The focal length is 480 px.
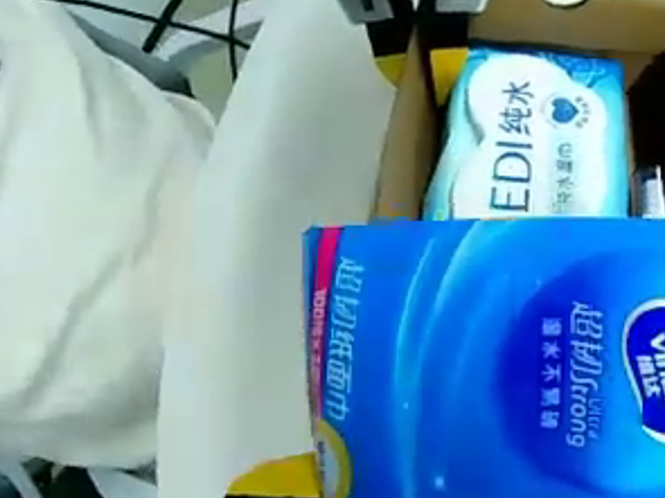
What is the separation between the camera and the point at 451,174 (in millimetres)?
221

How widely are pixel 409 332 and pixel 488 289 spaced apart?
0.014m

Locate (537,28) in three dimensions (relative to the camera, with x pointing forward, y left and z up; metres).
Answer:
(0.227, -0.105, 0.126)

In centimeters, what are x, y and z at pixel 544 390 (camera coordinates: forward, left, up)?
(6.2, -2.9, -2.1)

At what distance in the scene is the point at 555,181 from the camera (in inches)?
7.76

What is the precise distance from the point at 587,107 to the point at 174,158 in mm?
310

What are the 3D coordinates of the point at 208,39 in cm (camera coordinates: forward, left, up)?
(55.3, 17.7, 25.3)

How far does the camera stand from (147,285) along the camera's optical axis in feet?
1.105

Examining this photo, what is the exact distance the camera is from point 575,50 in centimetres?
23.2

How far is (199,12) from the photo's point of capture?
169.5 cm

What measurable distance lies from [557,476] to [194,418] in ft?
0.886

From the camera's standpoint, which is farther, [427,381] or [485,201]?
[485,201]

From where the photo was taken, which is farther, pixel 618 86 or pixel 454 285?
pixel 618 86

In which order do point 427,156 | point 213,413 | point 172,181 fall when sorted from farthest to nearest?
point 172,181 → point 213,413 → point 427,156

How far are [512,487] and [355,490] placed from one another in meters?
0.027

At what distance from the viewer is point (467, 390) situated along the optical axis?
0.220 feet

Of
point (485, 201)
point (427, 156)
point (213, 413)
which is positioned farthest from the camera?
point (213, 413)

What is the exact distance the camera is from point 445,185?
221mm

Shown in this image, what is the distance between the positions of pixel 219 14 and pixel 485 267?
599 mm

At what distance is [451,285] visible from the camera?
71 mm

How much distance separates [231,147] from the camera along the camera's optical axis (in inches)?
13.72

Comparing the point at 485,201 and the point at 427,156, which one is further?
the point at 427,156
